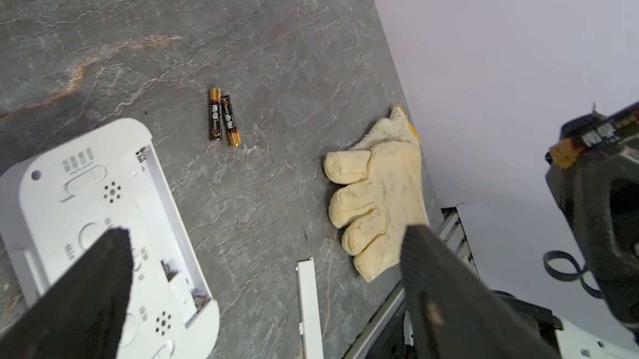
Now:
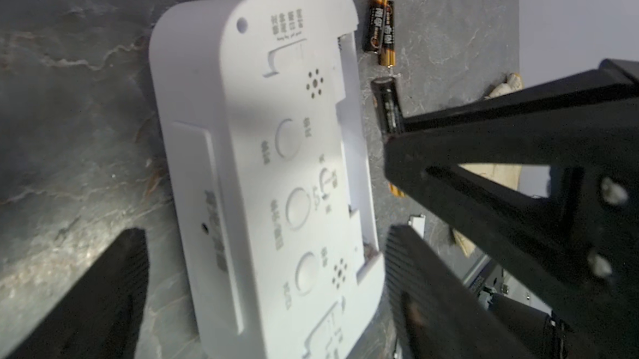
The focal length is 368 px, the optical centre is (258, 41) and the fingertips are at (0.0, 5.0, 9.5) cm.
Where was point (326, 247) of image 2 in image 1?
[144, 306]
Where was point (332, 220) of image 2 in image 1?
[147, 284]
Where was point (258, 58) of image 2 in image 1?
[54, 191]
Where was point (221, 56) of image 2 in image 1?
[20, 200]
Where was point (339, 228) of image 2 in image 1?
[156, 289]
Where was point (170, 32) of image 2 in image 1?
[1, 190]
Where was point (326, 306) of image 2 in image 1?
[151, 351]
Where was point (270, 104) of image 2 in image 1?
[69, 219]
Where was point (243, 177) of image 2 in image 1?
[49, 274]
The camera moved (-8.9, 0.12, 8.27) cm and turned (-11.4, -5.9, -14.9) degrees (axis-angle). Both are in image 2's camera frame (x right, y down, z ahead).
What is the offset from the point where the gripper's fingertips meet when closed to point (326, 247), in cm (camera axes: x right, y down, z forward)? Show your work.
Match in image 1: (144, 306)
Lens distortion: small
With the camera's turn undone = (144, 306) rotated by (11.4, 5.9, 14.9) degrees = (147, 175)
Shift in x = 147 - 326 = -179 px
Pixels from centre = 147 - 258 = -111 px
Depth = (focal length * move right - pixels from centre * move ahead) / shift = (368 * (-8.9) - (-111) * 8.27) / (-179) = (-3275.2 - (-917.97)) / (-179) = -2357.23 / (-179) = 13.2 cm
Right of the camera: about 2.5 cm
Down from the camera: about 6.9 cm
From the fingertips = (right, down, depth) - fingertips = (2.5, 6.9, 13.2) - (0.0, 5.0, 9.5) = (2.5, 1.9, 3.7) cm
Would closing now pinch that exact spot? no
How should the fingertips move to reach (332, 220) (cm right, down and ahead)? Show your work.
Match in image 1: (147, 284)
Lens distortion: small
With the camera's turn undone = (147, 284) rotated by (11.4, 5.9, 14.9) degrees = (153, 159)
Shift in x = 153 - 332 = -179 px
Pixels from centre = 153 - 258 = -105 px
Depth = (focal length * move right - pixels from centre * move ahead) / shift = (368 * (-8.9) - (-105) * 8.27) / (-179) = (-3275.2 - (-868.35)) / (-179) = -2406.85 / (-179) = 13.4 cm
Right of the camera: about 2.7 cm
Down from the camera: about 6.2 cm
From the fingertips = (right, down, depth) - fingertips = (2.7, 6.2, 13.4) - (0.0, 5.0, 9.5) = (2.7, 1.2, 3.9) cm
Would closing now pinch that exact spot? no
